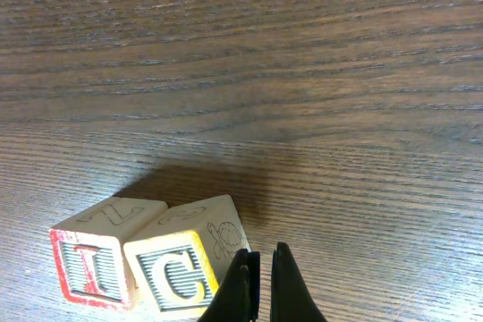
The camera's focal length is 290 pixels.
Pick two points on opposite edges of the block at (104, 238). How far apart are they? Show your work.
Real span ≈ 4.2 cm
Opposite edges: (92, 305), (112, 197)
Span in pixels = sqrt((112 - 92)^2 + (305 - 197)^2) = 110 px
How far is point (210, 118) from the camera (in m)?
0.11
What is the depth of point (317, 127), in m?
0.10
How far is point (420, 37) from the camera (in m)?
0.08
